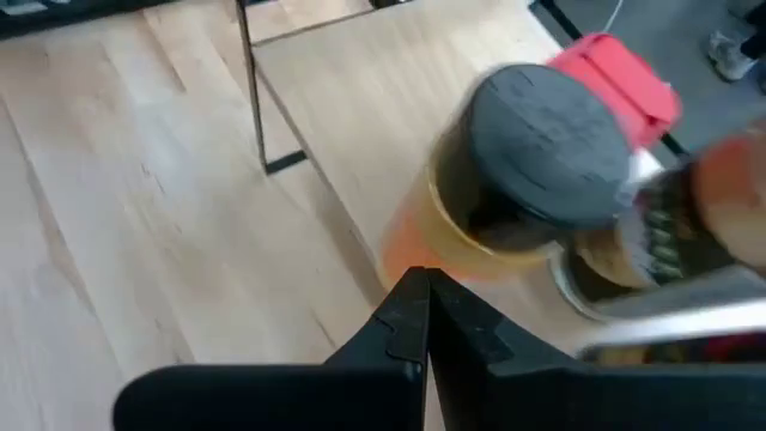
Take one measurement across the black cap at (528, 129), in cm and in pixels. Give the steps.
Physical size ~ 3.9 cm
Opposite edges: (475, 94), (619, 189)
Apparent size = sqrt((619 - 475)**2 + (189 - 94)**2) = 173 px
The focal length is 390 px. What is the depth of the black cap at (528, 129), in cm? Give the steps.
Distance from the camera = focal length * physical size / apparent size = 390 * 3.9 / 173 = 8.8 cm
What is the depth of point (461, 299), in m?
0.082
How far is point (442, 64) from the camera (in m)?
0.240
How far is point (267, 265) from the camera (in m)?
0.316
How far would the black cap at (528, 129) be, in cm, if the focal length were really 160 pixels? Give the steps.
Distance from the camera = focal length * physical size / apparent size = 160 * 3.9 / 173 = 3.6 cm
